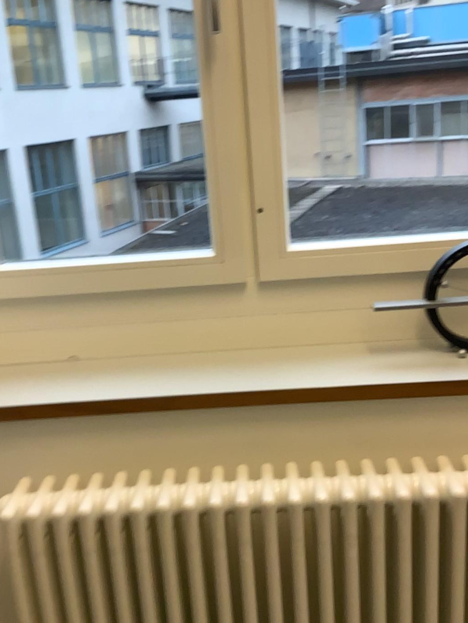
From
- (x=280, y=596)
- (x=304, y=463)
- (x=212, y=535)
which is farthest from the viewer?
(x=280, y=596)

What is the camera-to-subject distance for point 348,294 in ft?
5.05

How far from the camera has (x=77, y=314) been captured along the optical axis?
5.09 feet

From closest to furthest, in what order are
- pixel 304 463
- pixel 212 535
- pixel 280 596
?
pixel 212 535 → pixel 304 463 → pixel 280 596

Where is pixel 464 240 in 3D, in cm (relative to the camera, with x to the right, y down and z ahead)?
(47, -14, 147)

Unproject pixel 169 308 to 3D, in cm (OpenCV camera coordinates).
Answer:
(-14, -1, 155)

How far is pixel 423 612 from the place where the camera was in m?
1.37

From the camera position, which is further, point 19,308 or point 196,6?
point 19,308

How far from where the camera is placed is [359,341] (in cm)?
155

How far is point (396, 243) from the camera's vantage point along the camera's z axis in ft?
4.90

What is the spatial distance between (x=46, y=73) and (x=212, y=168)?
2.82 meters

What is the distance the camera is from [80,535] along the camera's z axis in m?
1.31

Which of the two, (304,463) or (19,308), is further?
(19,308)

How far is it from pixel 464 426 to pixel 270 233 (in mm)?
531

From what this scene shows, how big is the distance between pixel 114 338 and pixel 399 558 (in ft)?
2.33

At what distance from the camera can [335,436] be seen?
141cm

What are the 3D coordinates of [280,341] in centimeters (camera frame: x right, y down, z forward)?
(10, 6, 155)

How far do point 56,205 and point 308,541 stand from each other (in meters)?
3.15

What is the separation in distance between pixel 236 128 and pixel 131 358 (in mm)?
531

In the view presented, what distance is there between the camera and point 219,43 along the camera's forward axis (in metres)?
1.36

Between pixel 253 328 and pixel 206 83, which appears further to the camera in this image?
pixel 253 328

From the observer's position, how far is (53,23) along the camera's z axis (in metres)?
3.80

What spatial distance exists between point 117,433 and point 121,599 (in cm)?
30
